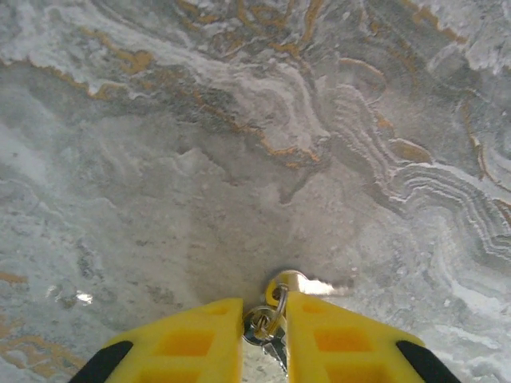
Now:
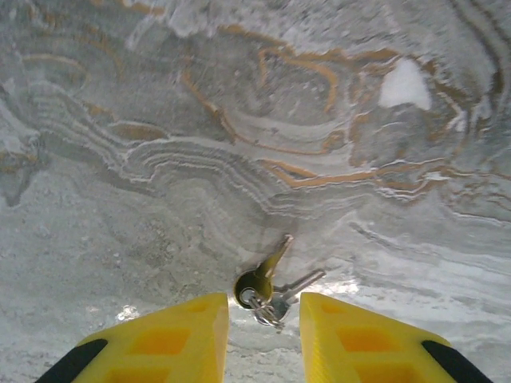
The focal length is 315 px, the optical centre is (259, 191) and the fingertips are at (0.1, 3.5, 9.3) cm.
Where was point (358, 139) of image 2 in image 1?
out of view
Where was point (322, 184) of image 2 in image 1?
out of view
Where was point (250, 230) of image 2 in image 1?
[467, 265]
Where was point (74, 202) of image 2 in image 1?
[337, 209]
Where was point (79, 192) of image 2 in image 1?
[344, 201]
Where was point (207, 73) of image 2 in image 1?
[481, 108]
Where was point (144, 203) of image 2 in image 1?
[393, 222]
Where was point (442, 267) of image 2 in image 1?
out of view
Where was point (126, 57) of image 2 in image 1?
[423, 77]
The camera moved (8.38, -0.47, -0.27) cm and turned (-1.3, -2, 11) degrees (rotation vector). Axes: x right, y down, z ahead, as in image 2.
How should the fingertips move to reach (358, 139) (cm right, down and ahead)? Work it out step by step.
In image 1: out of view, so can't triangulate
Depth by eye ~ 11.3 cm
Right of the camera = (x - centre x) * depth / focal length = (358 - 259) * 11.3 / 315 = 3.6 cm
Down from the camera = (y - centre y) * depth / focal length = (139 - 191) * 11.3 / 315 = -1.9 cm
Offset = (right, down, depth) - fingertips = (3.6, -1.9, 11.3) - (0.1, 3.5, 9.3) = (3.5, -5.4, 2.0) cm
Would closing now pinch that exact spot? no
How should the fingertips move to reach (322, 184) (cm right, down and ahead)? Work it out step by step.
In image 1: out of view, so can't triangulate
Depth by eye ~ 11.3 cm
Right of the camera = (x - centre x) * depth / focal length = (322 - 259) * 11.3 / 315 = 2.3 cm
Down from the camera = (y - centre y) * depth / focal length = (184 - 191) * 11.3 / 315 = -0.3 cm
Offset = (right, down, depth) - fingertips = (2.3, -0.3, 11.3) - (0.1, 3.5, 9.3) = (2.2, -3.8, 2.0) cm
Would closing now pinch that exact spot? no
